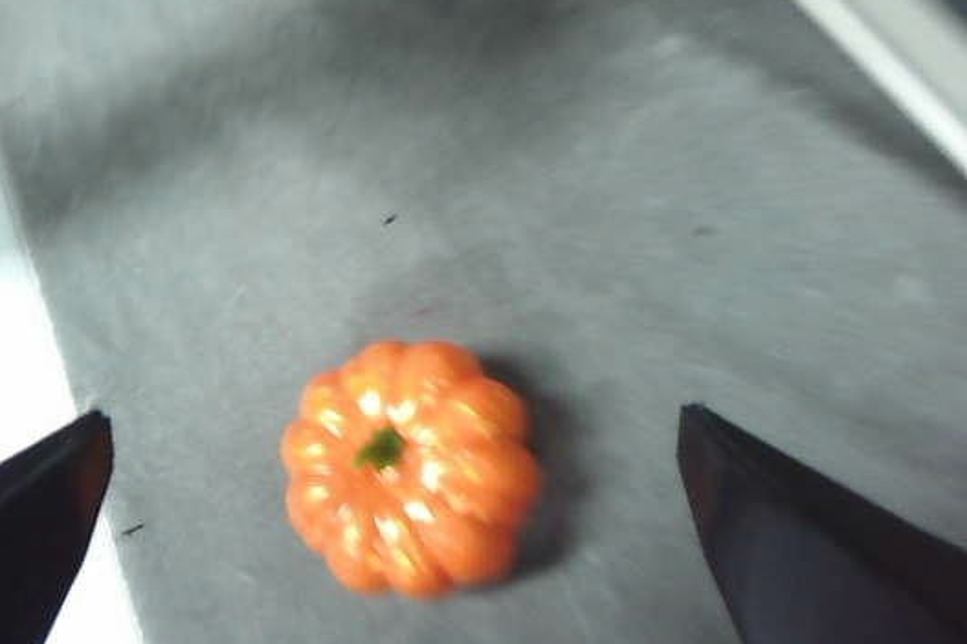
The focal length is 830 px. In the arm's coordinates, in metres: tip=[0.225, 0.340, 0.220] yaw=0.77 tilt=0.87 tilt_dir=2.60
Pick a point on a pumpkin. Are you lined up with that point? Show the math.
Pumpkin: pixel (411, 463)
Where the gripper would land if lowered straight down: (546, 556)
Gap right in the image ≈ -0.034 m
Gap up in the image ≈ 0.023 m
Image right, in the arm's axes = (cos(yaw), sin(yaw)) = (cos(0.77), sin(0.77)) = (0.718, 0.696)
Image up, in the arm's axes = (-sin(yaw), cos(yaw)) = (-0.696, 0.718)
Move = gap right × image right + gap up × image up = -0.034 × (0.718, 0.696) + 0.023 × (-0.696, 0.718) = (-0.040, -0.007) m
New position = tip + move = (0.225, 0.340) + (-0.040, -0.007) = (0.185, 0.333) m
Length of the move = √((-0.040)² + (-0.007)²) = 0.041 m
Lined up (within 0.02 m)? 0.041 ≥ 0.02, so no
